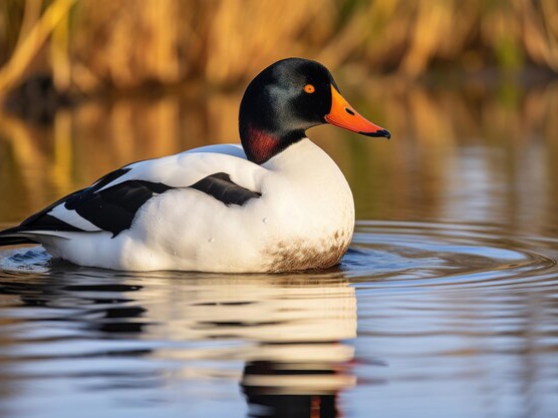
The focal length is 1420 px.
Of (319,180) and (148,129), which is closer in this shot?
(319,180)

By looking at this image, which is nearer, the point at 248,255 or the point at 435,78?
the point at 248,255

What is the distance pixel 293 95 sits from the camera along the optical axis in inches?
259

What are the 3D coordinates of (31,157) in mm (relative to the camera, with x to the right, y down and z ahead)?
(-2102, -435, 12065)

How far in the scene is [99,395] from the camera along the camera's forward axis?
392 cm

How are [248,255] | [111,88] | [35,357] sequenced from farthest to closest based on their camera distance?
[111,88]
[248,255]
[35,357]

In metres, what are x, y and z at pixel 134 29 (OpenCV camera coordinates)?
(-1.80, -2.25, 17.75)

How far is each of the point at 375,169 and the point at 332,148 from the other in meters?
1.92

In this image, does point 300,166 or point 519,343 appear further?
point 300,166

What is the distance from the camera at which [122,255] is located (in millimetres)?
6254

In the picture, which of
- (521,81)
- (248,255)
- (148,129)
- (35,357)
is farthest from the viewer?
(521,81)

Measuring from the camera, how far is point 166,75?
742 inches

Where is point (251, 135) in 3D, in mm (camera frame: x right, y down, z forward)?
(-128, -340, 6597)

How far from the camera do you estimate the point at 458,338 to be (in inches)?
187

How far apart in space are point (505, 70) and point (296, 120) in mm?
15554

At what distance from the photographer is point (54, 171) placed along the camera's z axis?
10888mm

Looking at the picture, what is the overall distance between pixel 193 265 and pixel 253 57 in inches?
516

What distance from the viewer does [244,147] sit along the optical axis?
6.68 m

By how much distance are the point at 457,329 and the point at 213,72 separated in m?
14.6

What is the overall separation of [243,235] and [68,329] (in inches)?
52.2

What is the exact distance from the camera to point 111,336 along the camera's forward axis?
4.75 meters

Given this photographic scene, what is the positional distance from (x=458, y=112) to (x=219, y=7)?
3.33m

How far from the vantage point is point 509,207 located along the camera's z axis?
8618 mm
